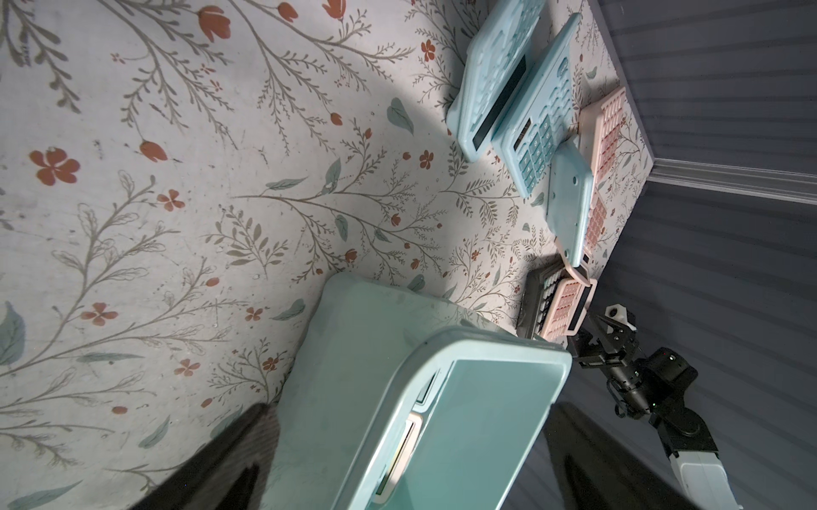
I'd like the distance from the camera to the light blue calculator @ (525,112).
About 268 mm
